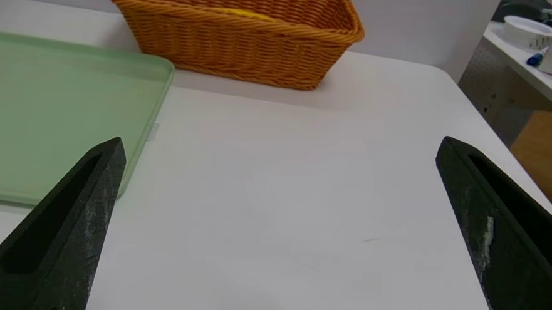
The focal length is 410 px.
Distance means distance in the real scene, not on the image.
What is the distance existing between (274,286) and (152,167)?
148 millimetres

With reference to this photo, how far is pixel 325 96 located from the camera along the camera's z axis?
514mm

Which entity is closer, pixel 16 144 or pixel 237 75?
pixel 16 144

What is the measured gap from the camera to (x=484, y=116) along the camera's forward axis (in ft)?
3.308

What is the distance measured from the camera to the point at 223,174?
352mm

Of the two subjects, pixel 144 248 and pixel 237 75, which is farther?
pixel 237 75

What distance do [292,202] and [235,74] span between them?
8.68 inches

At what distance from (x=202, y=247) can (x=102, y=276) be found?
69mm

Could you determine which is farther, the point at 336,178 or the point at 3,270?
the point at 336,178

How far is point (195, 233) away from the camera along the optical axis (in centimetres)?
29.3

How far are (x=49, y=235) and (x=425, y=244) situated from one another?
1.013 ft

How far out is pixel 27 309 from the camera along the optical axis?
0.200 feet

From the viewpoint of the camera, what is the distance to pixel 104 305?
9.22 inches

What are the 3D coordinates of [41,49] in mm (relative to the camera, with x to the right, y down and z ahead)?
(-278, -125, 461)

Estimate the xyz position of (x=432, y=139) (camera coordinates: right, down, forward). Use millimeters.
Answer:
(176, -17, 476)

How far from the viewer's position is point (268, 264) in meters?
0.284

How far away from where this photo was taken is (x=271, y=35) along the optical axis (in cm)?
44.8

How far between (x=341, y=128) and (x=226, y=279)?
0.798 ft

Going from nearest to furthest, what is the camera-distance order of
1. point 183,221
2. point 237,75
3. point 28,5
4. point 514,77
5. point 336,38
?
point 183,221 → point 336,38 → point 237,75 → point 28,5 → point 514,77

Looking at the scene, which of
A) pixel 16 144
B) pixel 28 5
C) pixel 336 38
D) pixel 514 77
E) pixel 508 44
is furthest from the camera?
pixel 514 77

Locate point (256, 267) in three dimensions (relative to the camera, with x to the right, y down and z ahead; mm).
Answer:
(-14, 78, 280)

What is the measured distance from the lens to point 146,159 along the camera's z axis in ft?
1.138

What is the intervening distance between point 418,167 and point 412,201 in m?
0.061
